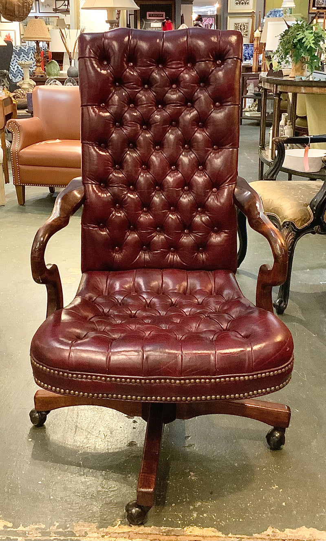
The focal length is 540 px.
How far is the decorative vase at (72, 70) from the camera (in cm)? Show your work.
Edges: (73, 59), (72, 78)
Actual size ~ 19.2 cm
Size in pixels = sqrt((73 - 72)**2 + (78 - 59)**2) = 19 px
Depth = focal length * actual size / size in pixels = 540 * 19.2 / 19 = 545.7 cm
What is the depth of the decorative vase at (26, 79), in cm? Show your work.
Edges: (22, 61), (27, 91)
Actual size ~ 35.3 cm
Size in pixels = sqrt((27 - 22)**2 + (91 - 61)**2) = 30 px
Depth = focal length * actual size / size in pixels = 540 * 35.3 / 30 = 635.4 cm
